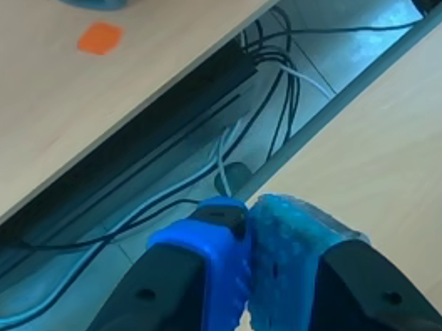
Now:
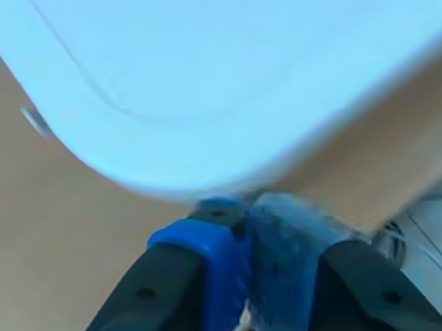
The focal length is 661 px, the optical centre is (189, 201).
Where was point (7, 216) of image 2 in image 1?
out of view
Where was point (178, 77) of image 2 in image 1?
out of view
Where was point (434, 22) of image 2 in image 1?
out of view
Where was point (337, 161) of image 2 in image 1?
out of view
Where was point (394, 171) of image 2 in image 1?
out of view
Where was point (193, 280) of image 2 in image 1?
on the gripper
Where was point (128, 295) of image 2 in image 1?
on the gripper
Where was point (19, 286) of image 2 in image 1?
out of view
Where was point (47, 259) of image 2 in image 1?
out of view
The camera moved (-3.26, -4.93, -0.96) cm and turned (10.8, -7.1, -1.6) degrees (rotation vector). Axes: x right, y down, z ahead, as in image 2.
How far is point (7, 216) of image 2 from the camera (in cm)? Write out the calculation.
In image 1: out of view, so can't triangulate
Estimated depth ~ 48.1 cm
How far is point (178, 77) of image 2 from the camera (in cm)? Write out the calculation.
In image 1: out of view, so can't triangulate
Estimated depth ~ 22.2 cm
